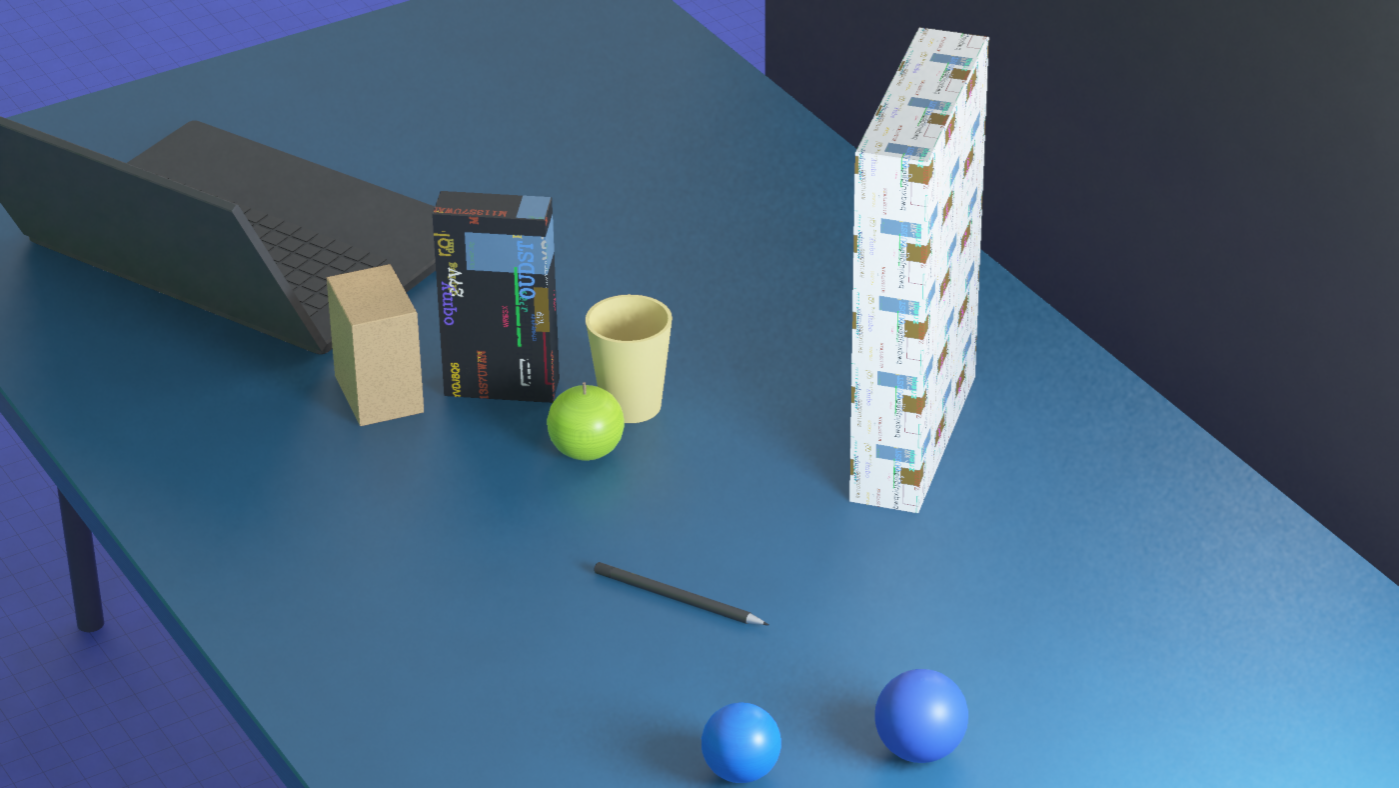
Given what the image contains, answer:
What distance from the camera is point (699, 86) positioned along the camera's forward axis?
333.0 centimetres

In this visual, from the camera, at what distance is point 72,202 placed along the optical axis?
2979mm

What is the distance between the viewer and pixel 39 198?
9.891 ft

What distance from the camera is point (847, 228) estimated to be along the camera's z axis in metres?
3.125

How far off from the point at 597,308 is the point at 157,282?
0.416 m

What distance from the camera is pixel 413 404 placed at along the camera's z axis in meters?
2.895

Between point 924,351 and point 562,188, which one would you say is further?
point 562,188

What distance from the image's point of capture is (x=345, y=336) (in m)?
2.867

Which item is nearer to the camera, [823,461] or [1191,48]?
[823,461]

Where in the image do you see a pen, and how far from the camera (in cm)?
[678, 594], 269.2 cm

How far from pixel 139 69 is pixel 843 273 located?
5.791 ft

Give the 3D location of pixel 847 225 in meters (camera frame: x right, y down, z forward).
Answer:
(0.131, -0.148, 3.129)

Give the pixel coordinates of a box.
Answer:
[375,344]

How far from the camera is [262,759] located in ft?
11.400

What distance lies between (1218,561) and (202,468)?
809 millimetres

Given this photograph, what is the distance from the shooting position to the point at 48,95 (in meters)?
4.530

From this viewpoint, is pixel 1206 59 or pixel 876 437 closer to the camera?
pixel 876 437

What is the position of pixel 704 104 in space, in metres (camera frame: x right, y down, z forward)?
(0.005, -0.269, 3.303)

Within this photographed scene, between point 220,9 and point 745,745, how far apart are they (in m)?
2.437
